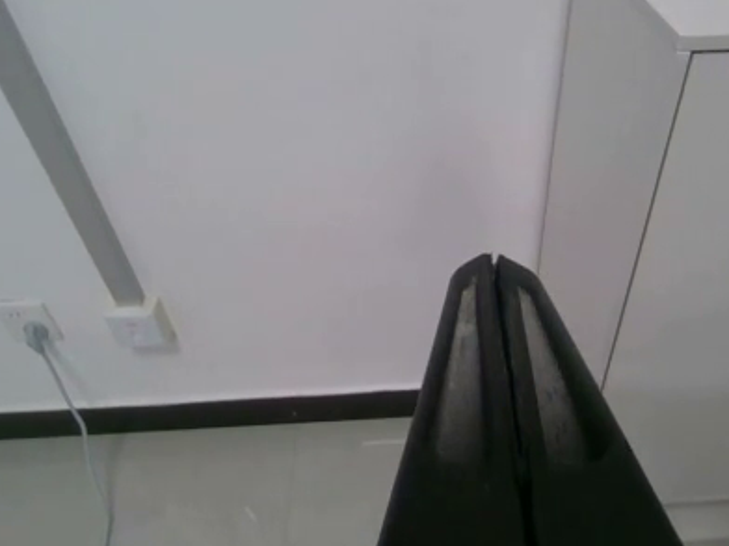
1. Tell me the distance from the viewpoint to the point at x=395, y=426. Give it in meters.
0.85 m.
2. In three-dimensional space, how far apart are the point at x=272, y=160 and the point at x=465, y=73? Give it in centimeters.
21 cm
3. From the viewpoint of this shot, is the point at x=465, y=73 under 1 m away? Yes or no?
Yes
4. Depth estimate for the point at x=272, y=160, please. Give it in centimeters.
That's 62 cm.
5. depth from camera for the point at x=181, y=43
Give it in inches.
Its depth is about 22 in.
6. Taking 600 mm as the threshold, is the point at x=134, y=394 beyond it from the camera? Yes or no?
Yes
